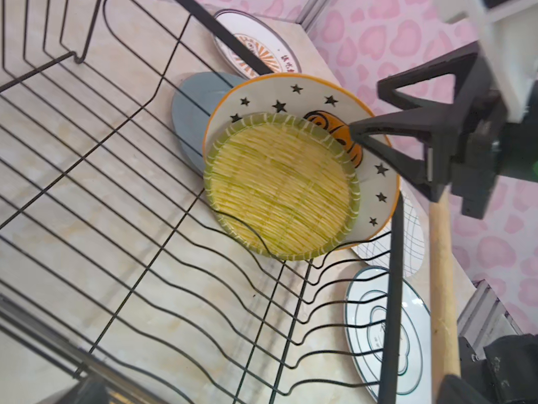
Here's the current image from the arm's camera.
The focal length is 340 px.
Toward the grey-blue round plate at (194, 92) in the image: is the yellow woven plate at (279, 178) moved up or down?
Up
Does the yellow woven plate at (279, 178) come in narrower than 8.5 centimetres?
No
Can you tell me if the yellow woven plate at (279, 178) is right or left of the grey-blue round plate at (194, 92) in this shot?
Right
